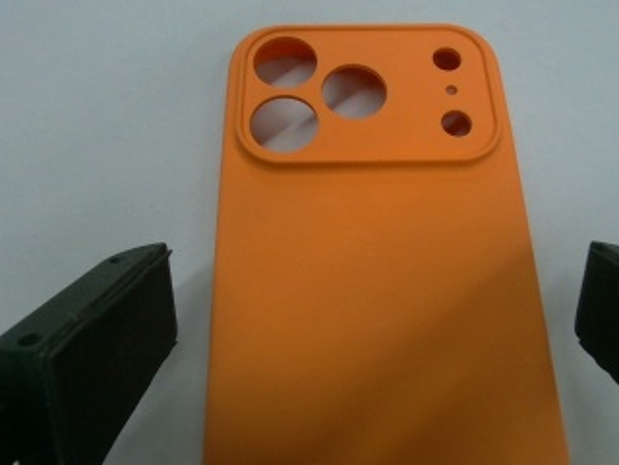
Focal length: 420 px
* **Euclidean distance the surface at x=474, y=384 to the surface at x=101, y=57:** 138 millimetres.
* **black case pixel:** Not visible.
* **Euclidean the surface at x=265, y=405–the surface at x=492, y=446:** 45 millimetres.
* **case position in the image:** x=376, y=281
